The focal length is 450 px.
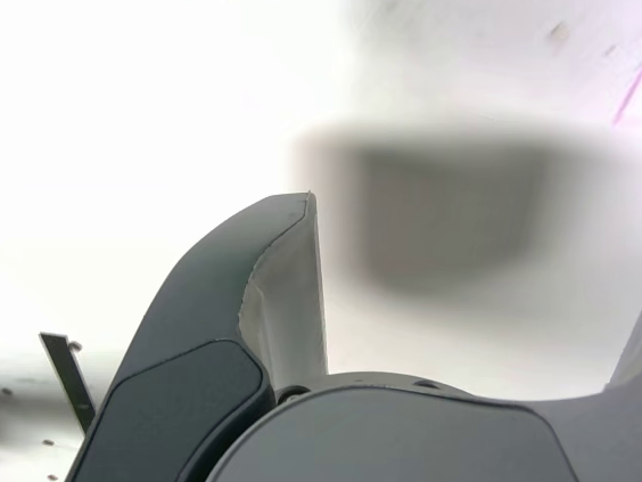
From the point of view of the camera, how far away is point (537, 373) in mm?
271

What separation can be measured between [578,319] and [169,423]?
24.4 cm

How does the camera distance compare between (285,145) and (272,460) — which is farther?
(285,145)

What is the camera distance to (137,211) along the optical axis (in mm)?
233

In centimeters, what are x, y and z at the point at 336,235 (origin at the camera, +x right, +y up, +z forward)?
(0.8, 0.3, 22.9)

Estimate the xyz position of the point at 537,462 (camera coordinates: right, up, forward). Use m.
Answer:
(0.025, -0.025, 0.051)

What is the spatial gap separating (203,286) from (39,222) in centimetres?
21.1

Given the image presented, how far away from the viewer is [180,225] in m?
0.23

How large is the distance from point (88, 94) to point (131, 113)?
2.1cm

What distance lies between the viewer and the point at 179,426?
2.43 inches

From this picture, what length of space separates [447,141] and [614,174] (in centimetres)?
7.4

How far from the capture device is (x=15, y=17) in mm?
183

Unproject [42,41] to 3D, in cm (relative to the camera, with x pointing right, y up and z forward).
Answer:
(-12.0, 8.6, 18.7)

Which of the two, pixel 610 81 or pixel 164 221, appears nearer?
pixel 610 81

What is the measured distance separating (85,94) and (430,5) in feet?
0.50

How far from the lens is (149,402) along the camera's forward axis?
0.07m

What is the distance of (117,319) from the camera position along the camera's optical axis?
0.28m

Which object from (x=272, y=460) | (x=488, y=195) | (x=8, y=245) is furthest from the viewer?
(x=8, y=245)

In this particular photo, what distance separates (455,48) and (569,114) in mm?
56

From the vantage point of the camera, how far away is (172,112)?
200 millimetres

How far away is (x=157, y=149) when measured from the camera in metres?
0.21

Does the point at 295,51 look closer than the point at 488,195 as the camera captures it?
Yes

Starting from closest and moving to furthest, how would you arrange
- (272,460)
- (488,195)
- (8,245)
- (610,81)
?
1. (272,460)
2. (610,81)
3. (488,195)
4. (8,245)
